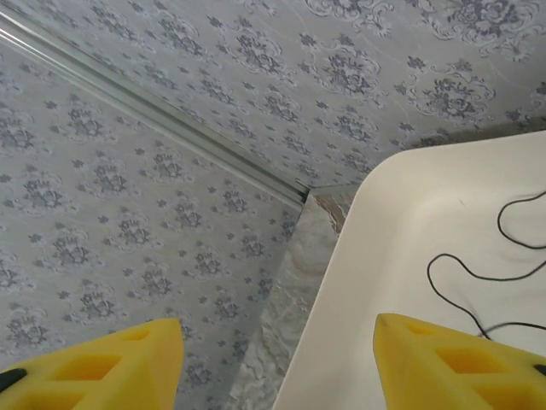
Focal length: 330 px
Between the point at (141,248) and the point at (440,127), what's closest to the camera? The point at (440,127).
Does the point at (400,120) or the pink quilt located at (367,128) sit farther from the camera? Not in this picture.
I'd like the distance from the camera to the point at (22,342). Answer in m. 0.440 metres.
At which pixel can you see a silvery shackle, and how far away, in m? Not in frame.
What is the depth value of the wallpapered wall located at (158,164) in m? 0.527 metres.
